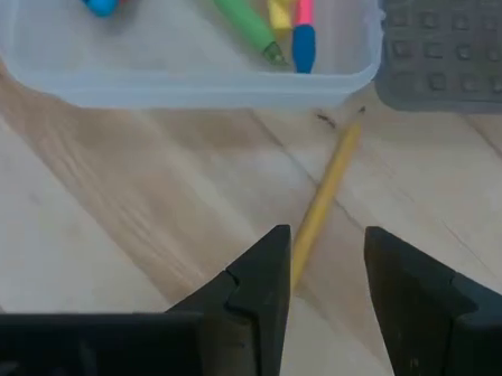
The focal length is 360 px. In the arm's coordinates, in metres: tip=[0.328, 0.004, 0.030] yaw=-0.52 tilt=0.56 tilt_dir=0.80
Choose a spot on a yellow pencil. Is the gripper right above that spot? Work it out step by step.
Yellow pencil: at (318, 207)
Spot straight below the gripper: (302, 239)
Gap right in the picture: about 0.007 m
Gap up in the picture: about 0.014 m
Picture right, in the arm's axes = (cos(yaw), sin(yaw)) = (cos(-0.52), sin(-0.52)) = (0.868, -0.497)
Picture up, in the arm's axes = (-sin(yaw), cos(yaw)) = (0.497, 0.868)
Move = gap right * picture right + gap up * picture up = 0.007 * (0.868, -0.497) + 0.014 * (0.497, 0.868) = (0.013, 0.009) m
Goal = tip + move = (0.328, 0.004) + (0.013, 0.009) = (0.341, 0.013) m
Length of the move = sqrt(0.013^2 + 0.009^2) = 0.016 m
Lined up (within 0.02 m)? 0.016 < 0.02, so yes
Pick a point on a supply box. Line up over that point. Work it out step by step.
Supply box: at (183, 80)
Spot straight below the gripper: (302, 239)
Gap right in the picture: about -0.048 m
Gap up in the picture: about 0.054 m
Picture right, in the arm's axes = (cos(yaw), sin(yaw)) = (cos(-0.52), sin(-0.52)) = (0.868, -0.497)
Picture up, in the arm's axes = (-sin(yaw), cos(yaw)) = (0.497, 0.868)
Move = gap right * picture right + gap up * picture up = -0.048 * (0.868, -0.497) + 0.054 * (0.497, 0.868) = (-0.015, 0.071) m
Goal = tip + move = (0.328, 0.004) + (-0.015, 0.071) = (0.313, 0.075) m
Length of the move = sqrt((-0.015)^2 + 0.071^2) = 0.073 m
Lined up before moving (within 0.02 m)? 0.073 >= 0.02, so no
